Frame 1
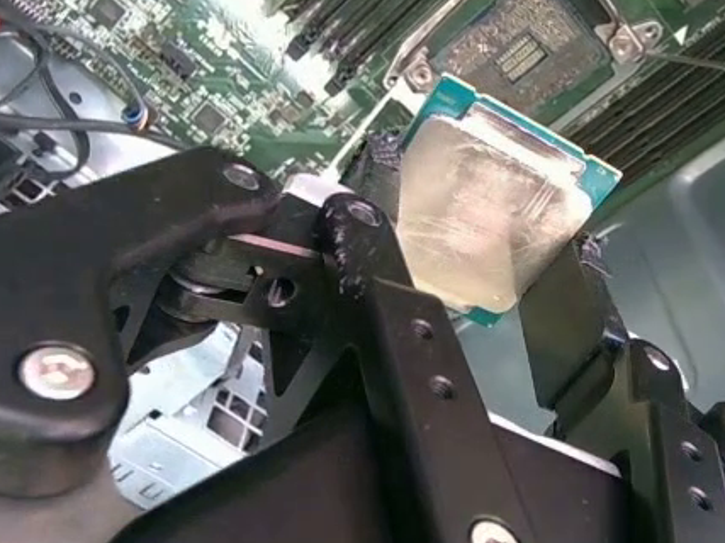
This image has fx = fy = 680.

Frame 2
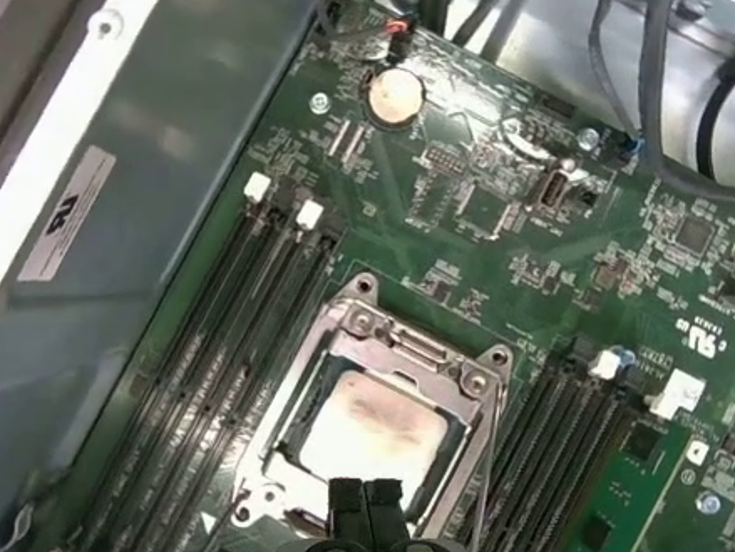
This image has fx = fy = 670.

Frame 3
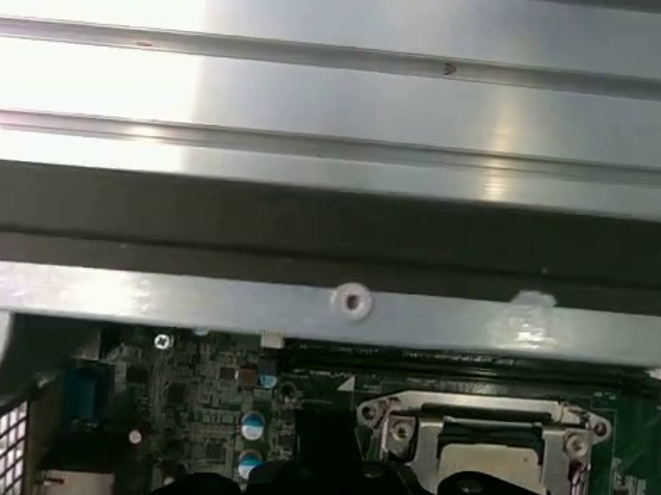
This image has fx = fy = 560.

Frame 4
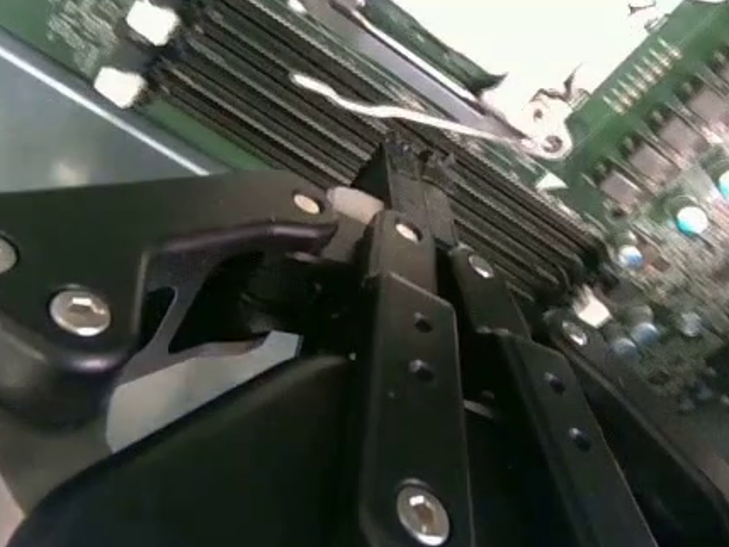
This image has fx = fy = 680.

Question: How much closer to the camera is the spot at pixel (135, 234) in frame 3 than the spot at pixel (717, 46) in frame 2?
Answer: 20.1 cm

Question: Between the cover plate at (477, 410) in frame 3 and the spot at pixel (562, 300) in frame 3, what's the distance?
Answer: 16.6 cm

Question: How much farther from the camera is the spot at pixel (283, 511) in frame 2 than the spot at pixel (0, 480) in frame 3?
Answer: 7.7 cm

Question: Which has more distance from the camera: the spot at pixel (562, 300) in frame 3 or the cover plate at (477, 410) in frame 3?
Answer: the cover plate at (477, 410) in frame 3

